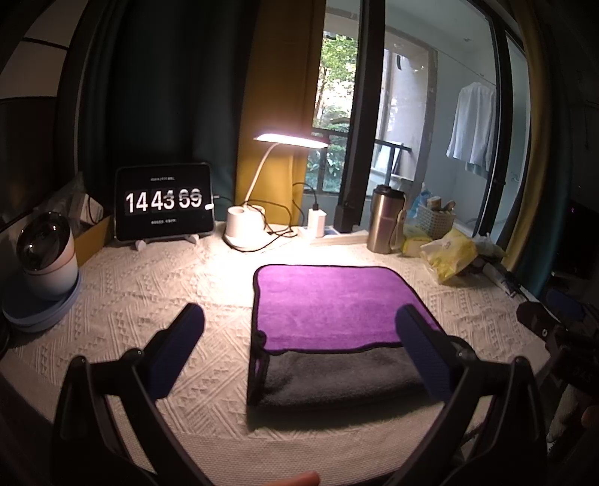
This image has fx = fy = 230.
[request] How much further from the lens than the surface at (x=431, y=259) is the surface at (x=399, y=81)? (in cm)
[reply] 162.1 centimetres
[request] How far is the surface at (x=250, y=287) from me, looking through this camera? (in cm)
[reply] 38.1 centimetres
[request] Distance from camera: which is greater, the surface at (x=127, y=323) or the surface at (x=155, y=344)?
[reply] the surface at (x=127, y=323)
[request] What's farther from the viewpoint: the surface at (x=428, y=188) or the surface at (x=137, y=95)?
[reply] the surface at (x=428, y=188)
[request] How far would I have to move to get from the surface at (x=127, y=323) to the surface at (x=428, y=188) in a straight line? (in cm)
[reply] 268.3 centimetres
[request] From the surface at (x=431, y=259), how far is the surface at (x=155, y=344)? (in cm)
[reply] 52.7 centimetres
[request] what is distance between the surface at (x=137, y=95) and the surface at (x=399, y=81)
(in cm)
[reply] 284.0 centimetres
